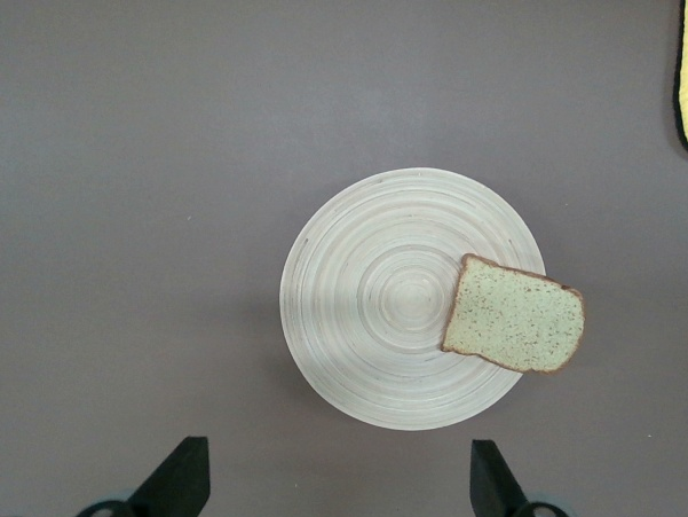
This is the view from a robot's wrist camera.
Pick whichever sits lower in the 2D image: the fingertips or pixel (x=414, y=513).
pixel (x=414, y=513)
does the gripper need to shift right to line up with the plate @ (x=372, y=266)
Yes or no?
yes
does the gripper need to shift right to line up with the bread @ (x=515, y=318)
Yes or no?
yes
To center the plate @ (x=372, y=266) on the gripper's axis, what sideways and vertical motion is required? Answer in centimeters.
right 1.3 cm, up 4.7 cm
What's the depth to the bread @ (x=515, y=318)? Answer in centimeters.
approximately 48.8 cm
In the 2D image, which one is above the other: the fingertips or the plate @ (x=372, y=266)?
the plate @ (x=372, y=266)
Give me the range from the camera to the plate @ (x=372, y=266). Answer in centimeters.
approximately 51.2 cm
